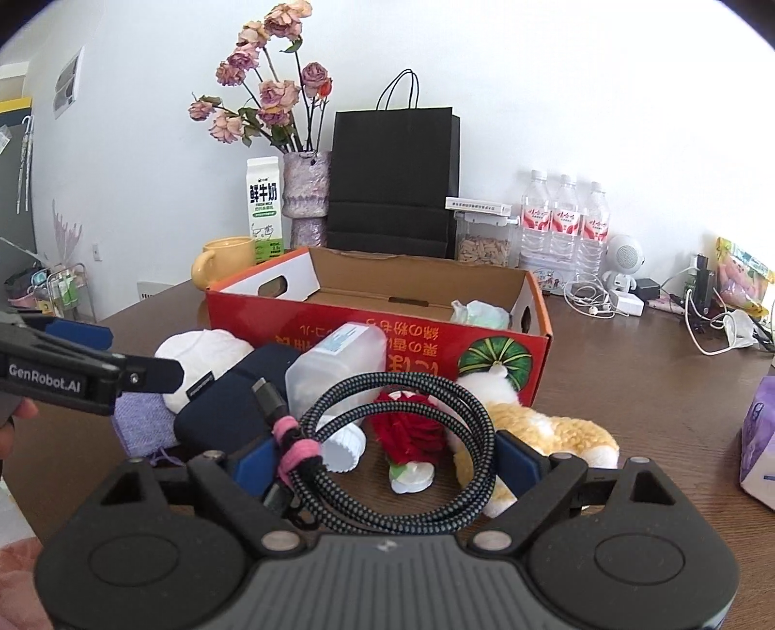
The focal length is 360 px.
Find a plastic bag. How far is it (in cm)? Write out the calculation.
Location: (477, 313)
Edge pixels: (453, 309), (509, 318)
Size in the image = √((509 − 453)² + (318 − 309)²) = 57 px
Real size ≈ 5.6 cm
Distance from the camera = focal length × real size / size in the image = 360 × 5.6 / 57 = 35.4 cm
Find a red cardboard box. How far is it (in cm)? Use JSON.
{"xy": [284, 313], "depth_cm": 31.2}
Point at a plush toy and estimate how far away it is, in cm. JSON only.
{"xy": [582, 438], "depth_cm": 18.0}
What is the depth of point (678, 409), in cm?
28.7
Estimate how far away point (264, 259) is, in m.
0.744
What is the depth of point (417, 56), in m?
0.597
